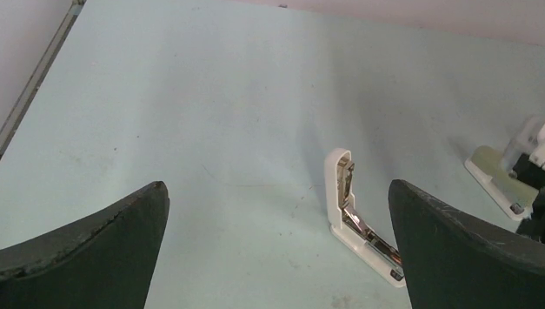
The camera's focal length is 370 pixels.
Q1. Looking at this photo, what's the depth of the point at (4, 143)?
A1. 19.6in.

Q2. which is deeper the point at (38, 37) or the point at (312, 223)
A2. The point at (38, 37).

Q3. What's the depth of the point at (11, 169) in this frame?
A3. 17.0in.

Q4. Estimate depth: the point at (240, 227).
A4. 17.0in.

